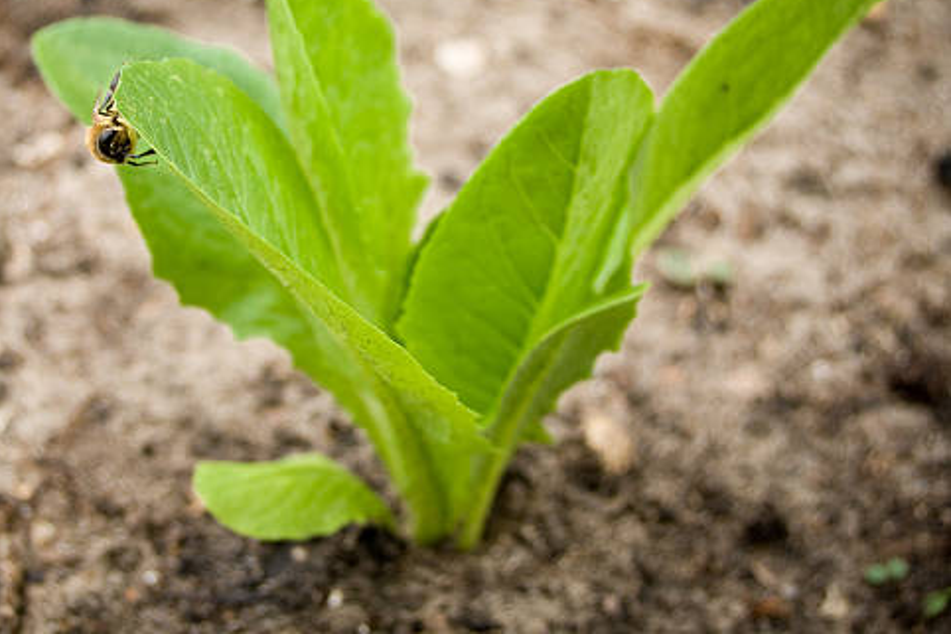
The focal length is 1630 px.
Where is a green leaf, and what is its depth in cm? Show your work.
Pixel: (302, 265)
Edge pixels: (156, 64), (444, 530)
Size in the image = sqrt((444 - 156)^2 + (530 - 64)^2) = 548 px
Actual size ≈ 9.0 cm
Distance = focal length * actual size / size in the image = 1630 * 9.0 / 548 = 26.8 cm
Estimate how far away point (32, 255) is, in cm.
40.7
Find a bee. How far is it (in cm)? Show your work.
Pixel: (113, 133)
Edge pixels: (101, 95), (129, 164)
Size in the image = sqrt((129 - 101)^2 + (164 - 95)^2) = 74 px
Actual size ≈ 1.2 cm
Distance = focal length * actual size / size in the image = 1630 * 1.2 / 74 = 26.4 cm
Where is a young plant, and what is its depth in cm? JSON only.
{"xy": [354, 196], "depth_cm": 30.3}
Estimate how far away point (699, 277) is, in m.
0.421
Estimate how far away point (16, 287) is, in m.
0.399
